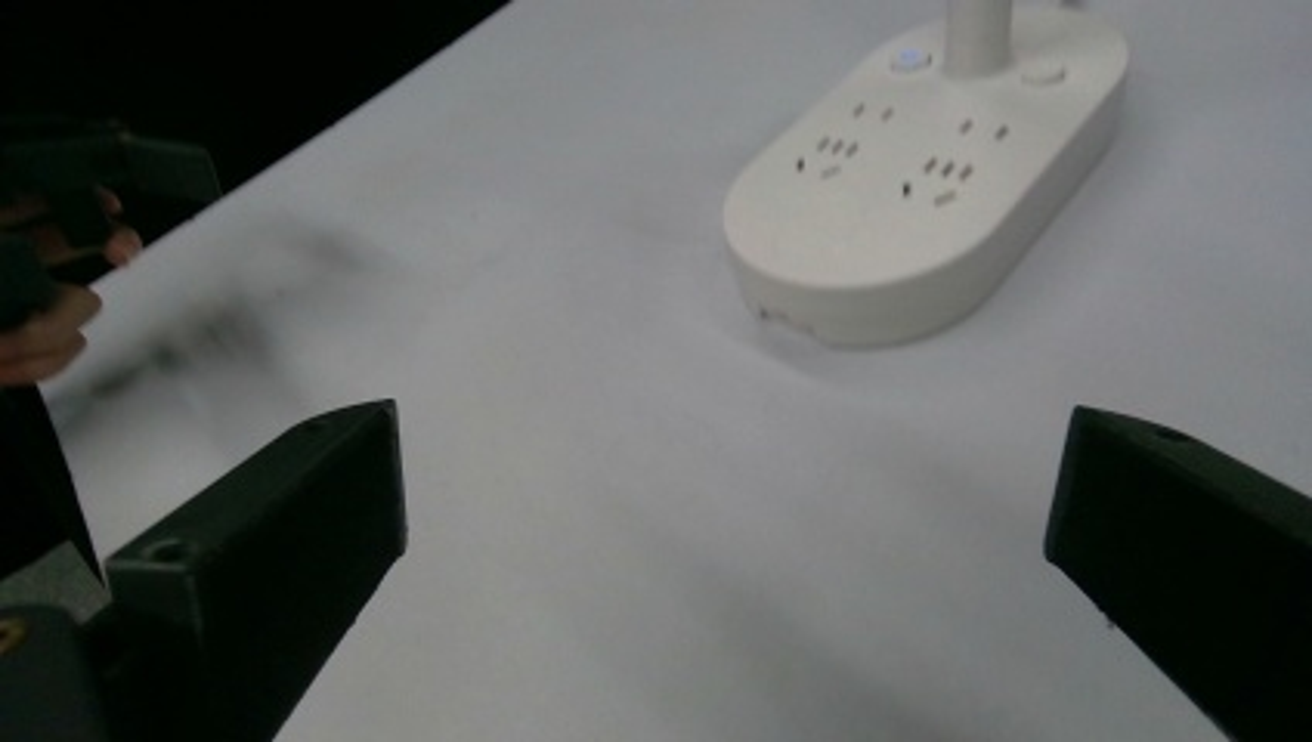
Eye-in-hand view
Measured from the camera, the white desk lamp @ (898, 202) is 22.2 centimetres away.
